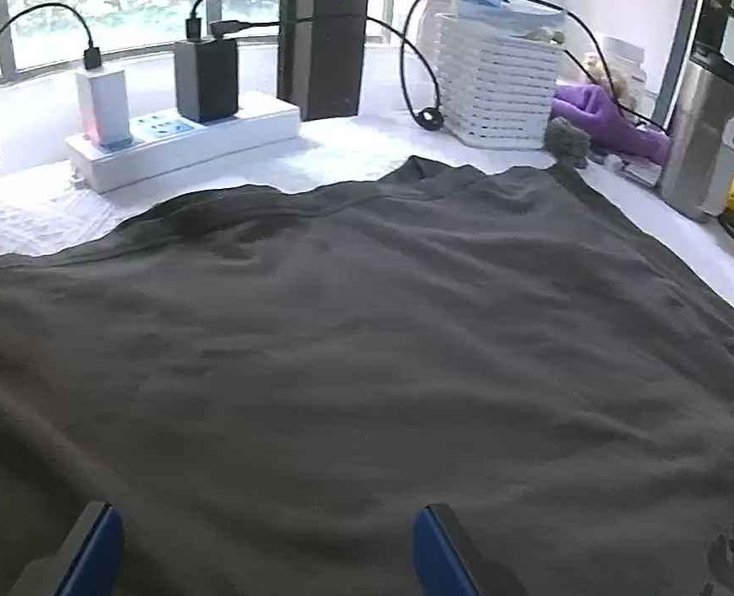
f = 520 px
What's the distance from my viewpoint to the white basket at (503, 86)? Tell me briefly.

Roughly 44.2 cm.

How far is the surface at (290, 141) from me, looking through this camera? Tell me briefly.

Approximately 43.3 cm.

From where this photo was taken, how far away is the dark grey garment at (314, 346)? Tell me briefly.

Approximately 22.9 cm.

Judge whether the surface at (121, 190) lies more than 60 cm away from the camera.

No

